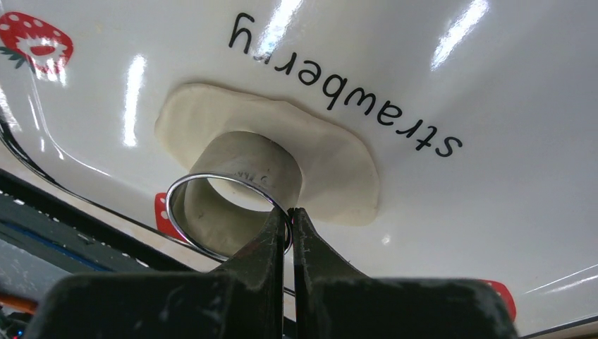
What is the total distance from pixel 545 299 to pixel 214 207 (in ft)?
0.679

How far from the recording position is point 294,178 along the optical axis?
15.1 centimetres

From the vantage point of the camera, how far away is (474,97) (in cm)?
11.7

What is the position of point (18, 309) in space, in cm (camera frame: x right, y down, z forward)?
(-47.9, 23.5, 51.5)

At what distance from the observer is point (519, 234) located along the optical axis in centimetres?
15.6

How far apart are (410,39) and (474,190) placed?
0.262 ft

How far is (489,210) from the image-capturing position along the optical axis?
150 millimetres

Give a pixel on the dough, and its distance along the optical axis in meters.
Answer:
(331, 162), 0.151 meters

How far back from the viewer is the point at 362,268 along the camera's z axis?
0.210 m

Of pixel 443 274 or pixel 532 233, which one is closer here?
pixel 532 233

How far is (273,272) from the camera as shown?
7.7 centimetres

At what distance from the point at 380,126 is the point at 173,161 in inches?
4.91

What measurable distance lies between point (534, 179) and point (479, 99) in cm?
4.8

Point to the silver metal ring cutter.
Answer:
(211, 212)

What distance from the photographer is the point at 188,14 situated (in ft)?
0.406

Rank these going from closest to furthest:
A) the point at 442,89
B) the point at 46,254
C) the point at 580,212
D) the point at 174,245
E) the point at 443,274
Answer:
1. the point at 442,89
2. the point at 580,212
3. the point at 443,274
4. the point at 174,245
5. the point at 46,254

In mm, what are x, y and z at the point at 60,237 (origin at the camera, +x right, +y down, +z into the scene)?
(-250, 69, 316)

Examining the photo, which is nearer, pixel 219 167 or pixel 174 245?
pixel 219 167

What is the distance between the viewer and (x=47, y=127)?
19.6cm
